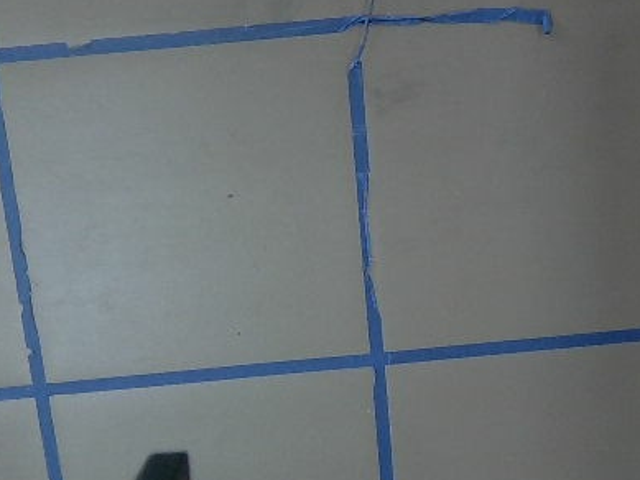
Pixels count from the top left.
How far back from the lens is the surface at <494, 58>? That's 50.5 cm.
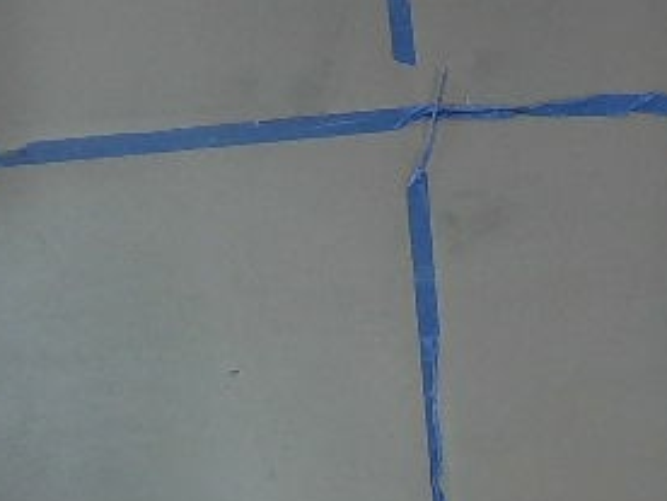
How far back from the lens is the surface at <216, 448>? That's 53.5 cm.
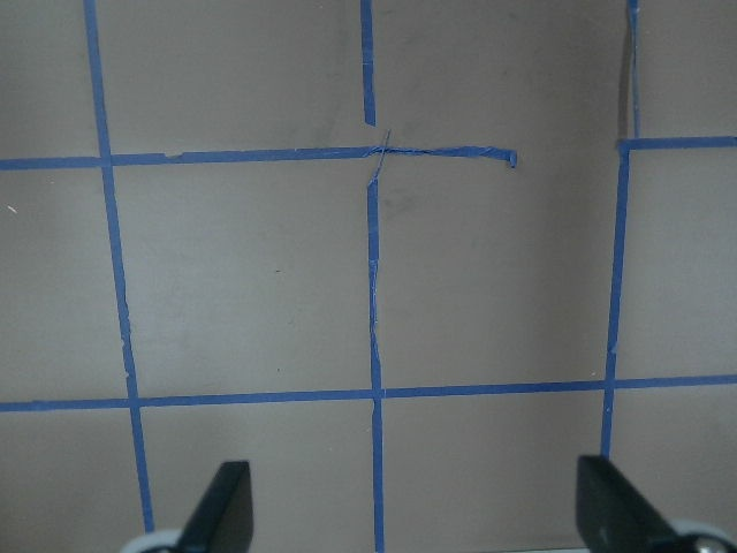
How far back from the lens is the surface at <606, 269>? That's 52.2 cm.
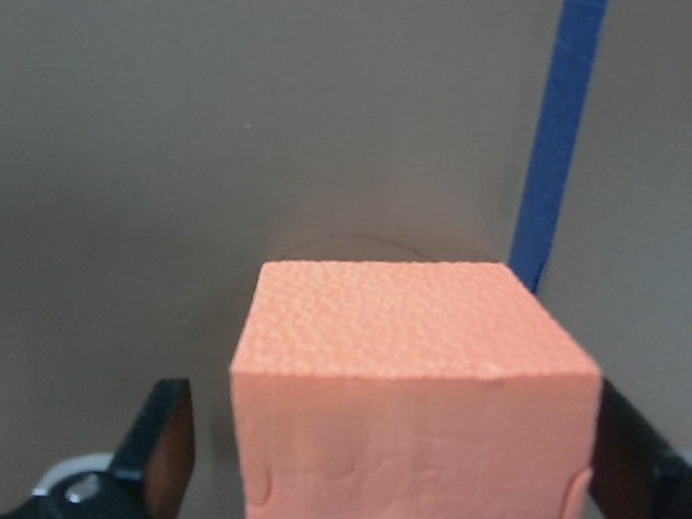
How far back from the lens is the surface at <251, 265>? That's 15.6 cm.
